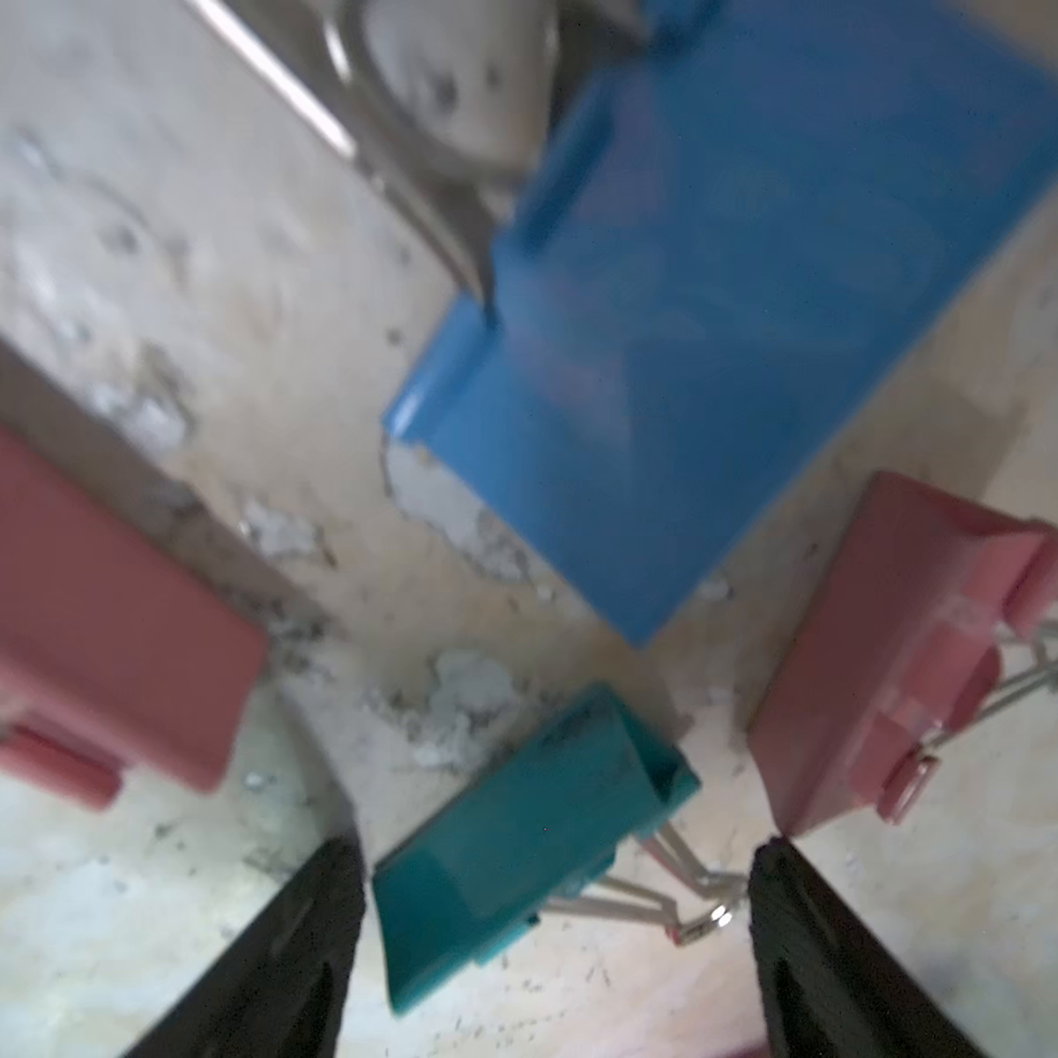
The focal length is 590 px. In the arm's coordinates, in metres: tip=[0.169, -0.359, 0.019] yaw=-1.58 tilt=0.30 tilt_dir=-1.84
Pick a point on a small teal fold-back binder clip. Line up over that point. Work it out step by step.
Small teal fold-back binder clip: pixel (523, 825)
Going straight down, the gripper lands at: (552, 815)
Offset right in the picture ~ -0.007 m
Offset up in the picture ~ 0.015 m
Picture right, in the arm's axes = (cos(yaw), sin(yaw)) = (cos(-1.58), sin(-1.58)) = (-0.009, -1.000)
Picture up, in the arm's axes = (-sin(yaw), cos(yaw)) = (1.000, -0.009)
Move = offset right * picture right + offset up * picture up = -0.007 * (-0.009, -1.000) + 0.015 * (1.000, -0.009) = (0.015, 0.007) m
Target = tip + move = (0.169, -0.359) + (0.015, 0.007) = (0.184, -0.352) m
Length of the move = sqrt(0.015**2 + 0.007**2) = 0.017 m
Lined up before moving (within 0.02 m)? 0.017 < 0.02, so yes
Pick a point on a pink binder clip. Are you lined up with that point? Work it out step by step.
Pink binder clip: pixel (899, 642)
Going straight down, the gripper lands at: (552, 815)
Offset right in the picture ~ 0.044 m
Offset up in the picture ~ 0.039 m
Picture right, in the arm's axes = (cos(yaw), sin(yaw)) = (cos(-1.58), sin(-1.58)) = (-0.009, -1.000)
Picture up, in the arm's axes = (-sin(yaw), cos(yaw)) = (1.000, -0.009)
Move = offset right * picture right + offset up * picture up = 0.044 * (-0.009, -1.000) + 0.039 * (1.000, -0.009) = (0.039, -0.044) m
Target = tip + move = (0.169, -0.359) + (0.039, -0.044) = (0.208, -0.403) m
Length of the move = sqrt(0.039**2 + (-0.044)**2) = 0.059 m
Lined up (within 0.02 m)? 0.059 >= 0.02, so no
